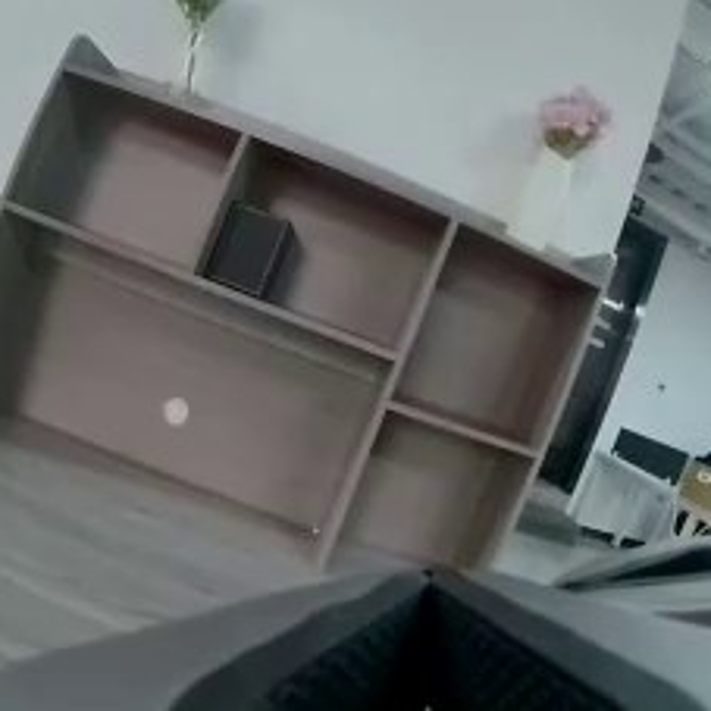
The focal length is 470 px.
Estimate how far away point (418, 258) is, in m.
0.538
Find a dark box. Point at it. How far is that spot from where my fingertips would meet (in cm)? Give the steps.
Where the fingertips would meet: at (453, 560), depth ≈ 11.0 cm
Dark box: at (245, 252), depth ≈ 44.6 cm
Forward = object depth − fingertip depth = 44.6 − 11.0 = 33.6 cm
Right of the fingertips ≈ -18.2 cm
Down from the fingertips ≈ -14.4 cm
Straight-line distance = √(forward² + right² + down²) = √(33.6² + (-18.2)² + (-14.4)²) = 40.8 cm
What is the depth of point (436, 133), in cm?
54.7
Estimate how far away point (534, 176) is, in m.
0.516
